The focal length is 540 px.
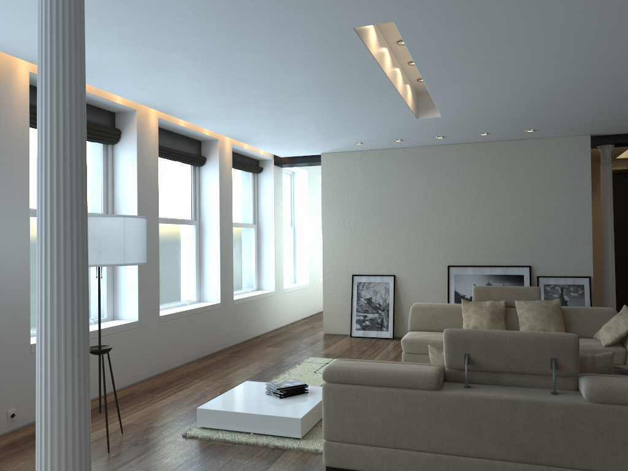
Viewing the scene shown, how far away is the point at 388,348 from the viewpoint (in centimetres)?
769

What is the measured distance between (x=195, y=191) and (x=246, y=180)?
1.72 metres

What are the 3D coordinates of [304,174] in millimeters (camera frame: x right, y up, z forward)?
(-198, 1269, 11310)

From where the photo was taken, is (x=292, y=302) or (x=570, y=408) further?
(x=292, y=302)

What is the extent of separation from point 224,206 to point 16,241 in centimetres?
359

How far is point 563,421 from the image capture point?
3.08 metres

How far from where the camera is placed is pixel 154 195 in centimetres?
629

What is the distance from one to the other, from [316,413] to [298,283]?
22.7 feet

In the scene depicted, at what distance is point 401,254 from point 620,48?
4.78m

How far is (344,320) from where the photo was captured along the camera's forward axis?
29.1 feet

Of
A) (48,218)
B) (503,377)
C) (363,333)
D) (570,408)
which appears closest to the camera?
(48,218)

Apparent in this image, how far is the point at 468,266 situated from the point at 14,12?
6.64 m

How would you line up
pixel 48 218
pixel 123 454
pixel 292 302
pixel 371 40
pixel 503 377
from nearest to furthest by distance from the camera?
1. pixel 48 218
2. pixel 503 377
3. pixel 123 454
4. pixel 371 40
5. pixel 292 302

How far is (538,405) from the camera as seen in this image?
10.3ft

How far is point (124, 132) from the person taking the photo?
6068mm

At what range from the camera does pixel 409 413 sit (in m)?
3.36

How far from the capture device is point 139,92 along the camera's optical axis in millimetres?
5323

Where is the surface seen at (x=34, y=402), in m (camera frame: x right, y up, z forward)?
(-2.39, -1.43, 4.65)

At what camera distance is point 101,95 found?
5.49 m

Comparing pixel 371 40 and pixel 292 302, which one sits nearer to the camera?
pixel 371 40

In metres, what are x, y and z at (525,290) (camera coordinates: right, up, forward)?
(2.56, -0.67, 6.59)

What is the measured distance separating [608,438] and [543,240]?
528 centimetres

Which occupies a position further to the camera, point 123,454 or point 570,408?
point 123,454
